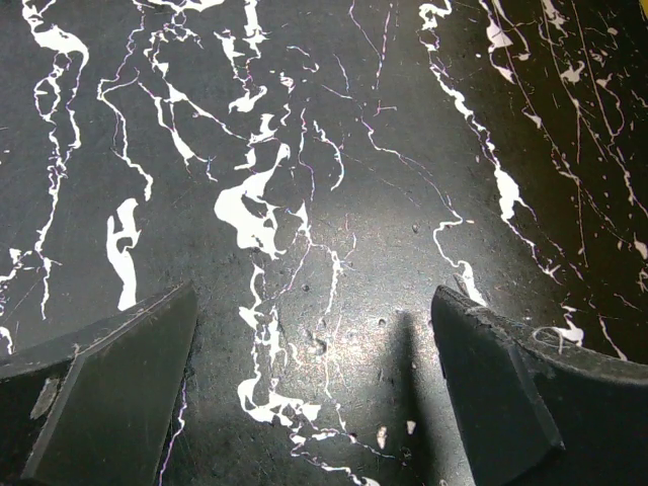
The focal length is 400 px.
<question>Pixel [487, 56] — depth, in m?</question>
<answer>The camera is 0.228 m from pixel [487, 56].</answer>
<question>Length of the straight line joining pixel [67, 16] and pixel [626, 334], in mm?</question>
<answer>I get 314 mm.</answer>
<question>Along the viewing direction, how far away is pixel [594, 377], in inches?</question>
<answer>Depth: 2.6 in.</answer>
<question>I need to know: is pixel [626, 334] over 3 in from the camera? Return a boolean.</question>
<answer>True</answer>
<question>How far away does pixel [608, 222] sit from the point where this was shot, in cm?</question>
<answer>Somewhere near 19.1 cm.</answer>
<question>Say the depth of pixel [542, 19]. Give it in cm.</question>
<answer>That's 24.7 cm.</answer>
